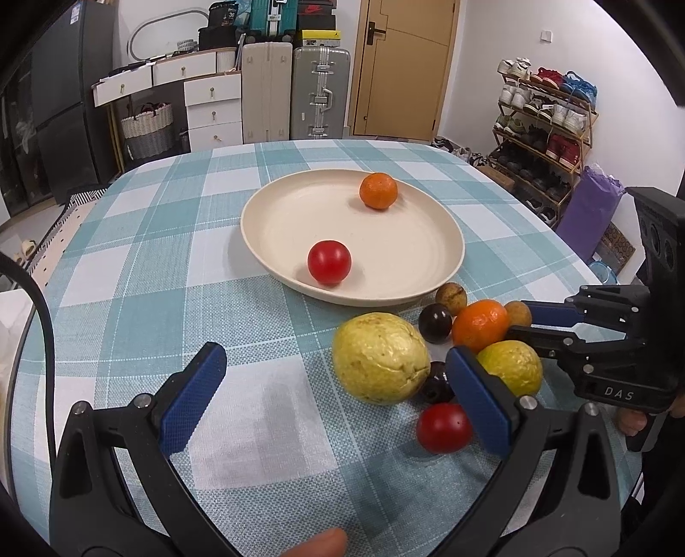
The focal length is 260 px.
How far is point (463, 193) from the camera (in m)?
0.410
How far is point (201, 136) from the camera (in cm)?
148.6
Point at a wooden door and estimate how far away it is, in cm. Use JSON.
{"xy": [402, 64], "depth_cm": 182.1}
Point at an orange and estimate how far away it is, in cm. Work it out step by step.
Position in the image: (378, 190)
Edges: (365, 177), (391, 204)
Apparent size = sqrt((391 - 365)**2 + (204 - 177)**2) = 37 px
Real size ~ 4.6 cm
Distance from the camera = focal length * real size / apparent size = 260 * 4.6 / 37 = 32.3 cm
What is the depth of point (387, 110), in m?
2.146
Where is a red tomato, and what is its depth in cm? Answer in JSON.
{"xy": [443, 427], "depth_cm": 11.9}
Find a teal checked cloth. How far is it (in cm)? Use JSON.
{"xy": [171, 256], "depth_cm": 23.7}
